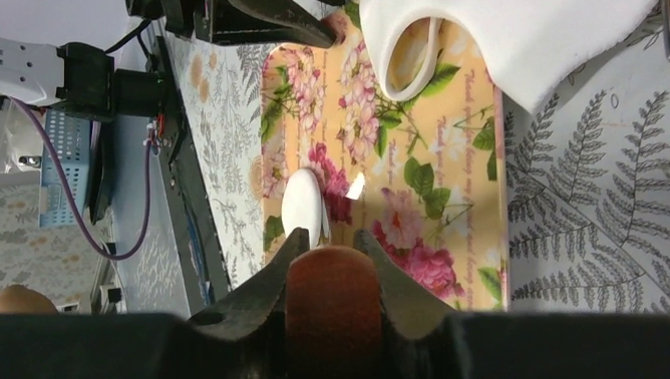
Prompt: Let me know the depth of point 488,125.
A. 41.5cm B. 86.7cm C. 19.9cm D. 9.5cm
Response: C

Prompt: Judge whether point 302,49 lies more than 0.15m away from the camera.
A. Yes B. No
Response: A

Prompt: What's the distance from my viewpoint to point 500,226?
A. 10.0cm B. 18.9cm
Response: B

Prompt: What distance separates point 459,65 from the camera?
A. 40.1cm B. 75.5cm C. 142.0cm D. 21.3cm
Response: D

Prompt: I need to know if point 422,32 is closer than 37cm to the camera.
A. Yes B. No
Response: A

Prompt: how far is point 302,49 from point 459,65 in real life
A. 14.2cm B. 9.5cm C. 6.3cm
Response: A

